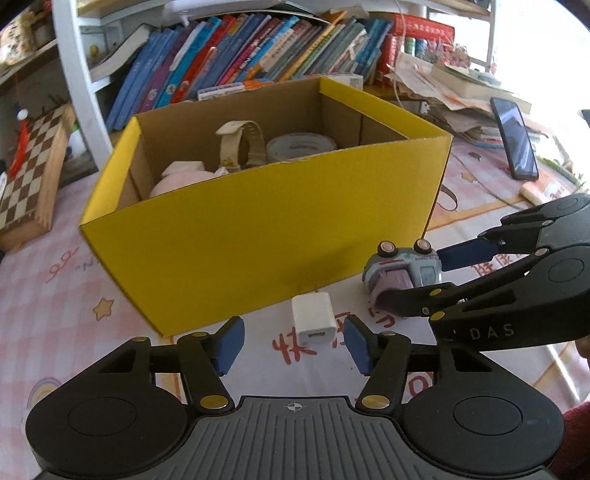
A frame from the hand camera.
Query: Is the measured width of the small white cube charger below 11 mm?
a. Yes
b. No
Result: b
Query: Toward the yellow cardboard box located at (266, 222), does the small white cube charger need to move up or down in the image?
a. down
b. up
Result: b
